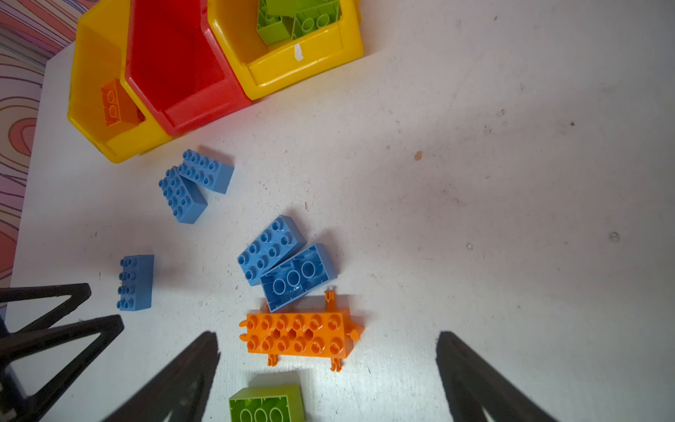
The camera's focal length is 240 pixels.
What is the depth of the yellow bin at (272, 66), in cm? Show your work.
True size ≈ 12.9 cm
Edges: (223, 49), (362, 49)
Apparent size = 362 − 223 = 139 px
Depth = focal length × true size / apparent size = 240 × 12.9 / 139 = 22.3 cm
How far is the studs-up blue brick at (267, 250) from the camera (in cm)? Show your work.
True size ≈ 6.7 cm
Edges: (242, 270), (297, 227)
Apparent size = √((297 − 242)² + (270 − 227)²) = 70 px
Depth = focal length × true size / apparent size = 240 × 6.7 / 70 = 23.0 cm
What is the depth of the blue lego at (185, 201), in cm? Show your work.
True size ≈ 6.8 cm
Edges: (167, 170), (196, 219)
Apparent size = √((196 − 167)² + (219 − 170)²) = 57 px
Depth = focal length × true size / apparent size = 240 × 6.8 / 57 = 28.6 cm
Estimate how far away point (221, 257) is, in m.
0.270
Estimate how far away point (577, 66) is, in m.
0.171
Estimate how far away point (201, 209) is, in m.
0.288
